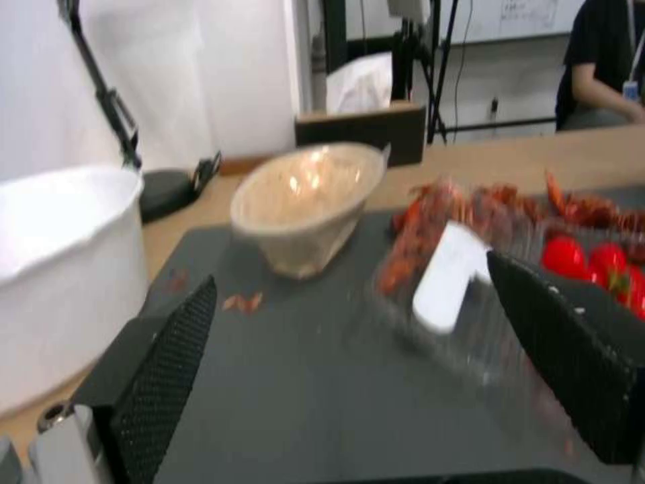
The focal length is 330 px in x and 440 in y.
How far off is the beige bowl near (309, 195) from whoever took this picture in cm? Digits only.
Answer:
41.9
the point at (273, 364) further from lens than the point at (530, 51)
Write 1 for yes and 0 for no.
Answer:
0
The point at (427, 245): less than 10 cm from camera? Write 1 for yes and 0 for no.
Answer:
0
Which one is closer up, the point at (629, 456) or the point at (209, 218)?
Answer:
point at (629, 456)
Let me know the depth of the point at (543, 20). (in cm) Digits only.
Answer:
216.7
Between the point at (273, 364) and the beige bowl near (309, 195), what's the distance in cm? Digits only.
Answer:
19.8
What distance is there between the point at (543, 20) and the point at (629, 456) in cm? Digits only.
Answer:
279.6
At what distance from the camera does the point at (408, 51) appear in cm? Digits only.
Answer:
197.3
